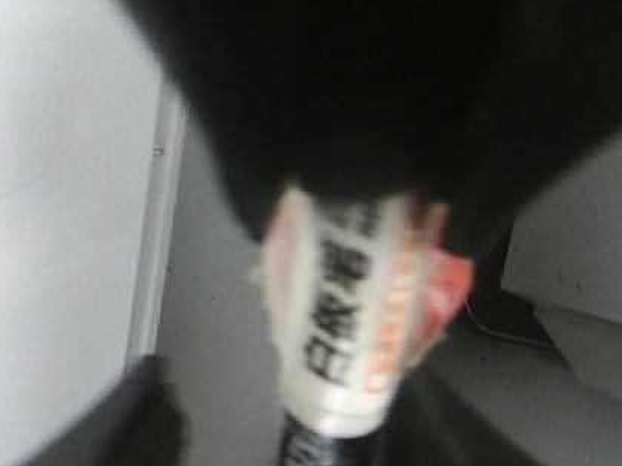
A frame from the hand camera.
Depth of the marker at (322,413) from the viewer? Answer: Approximately 9.2 centimeters.
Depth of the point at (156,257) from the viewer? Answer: Approximately 35.6 centimeters.
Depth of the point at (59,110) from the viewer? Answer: Approximately 29.6 centimeters.
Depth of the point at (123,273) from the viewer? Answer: Approximately 34.5 centimeters.
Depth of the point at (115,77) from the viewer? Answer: Approximately 31.6 centimeters.
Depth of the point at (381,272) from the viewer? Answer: Approximately 8.0 centimeters.
